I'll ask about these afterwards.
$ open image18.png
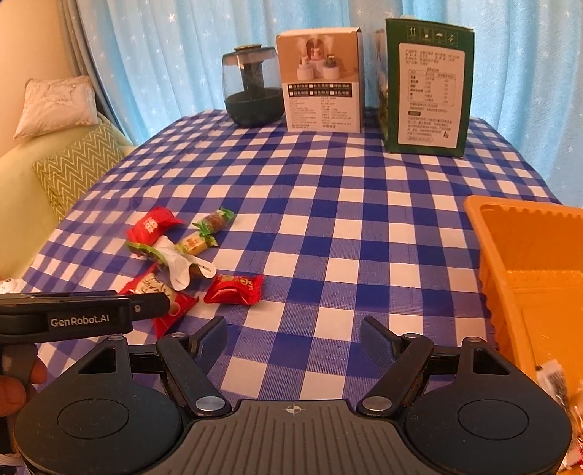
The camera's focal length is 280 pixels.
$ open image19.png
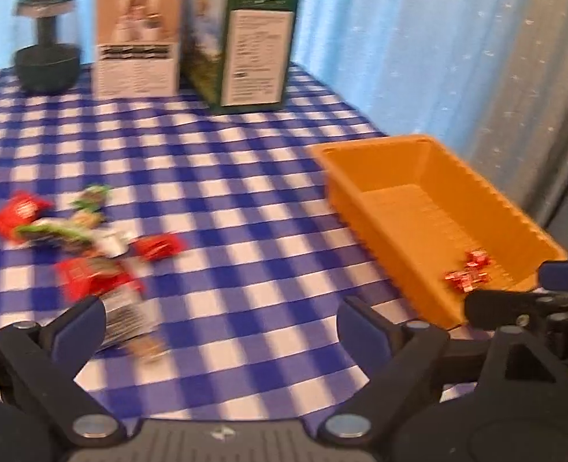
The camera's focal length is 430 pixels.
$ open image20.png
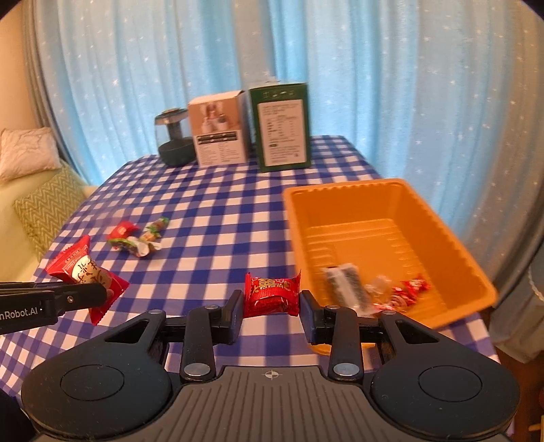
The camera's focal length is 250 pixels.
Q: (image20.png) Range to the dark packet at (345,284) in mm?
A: I'd estimate 293 millimeters.
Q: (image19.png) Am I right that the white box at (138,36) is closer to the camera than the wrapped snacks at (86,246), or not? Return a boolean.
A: False
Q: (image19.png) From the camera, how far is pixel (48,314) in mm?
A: About 323 millimeters.
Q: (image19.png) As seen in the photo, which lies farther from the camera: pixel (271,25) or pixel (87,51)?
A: The farther one is pixel (87,51).
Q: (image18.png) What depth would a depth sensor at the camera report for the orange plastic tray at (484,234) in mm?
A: The depth is 171 millimeters.
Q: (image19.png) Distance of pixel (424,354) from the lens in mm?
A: Around 87 millimeters.
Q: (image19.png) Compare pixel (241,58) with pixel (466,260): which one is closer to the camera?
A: Pixel (466,260) is closest.
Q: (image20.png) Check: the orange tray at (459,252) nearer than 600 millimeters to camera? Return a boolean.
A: True
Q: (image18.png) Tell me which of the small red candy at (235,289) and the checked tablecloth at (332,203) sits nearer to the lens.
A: That would be the small red candy.
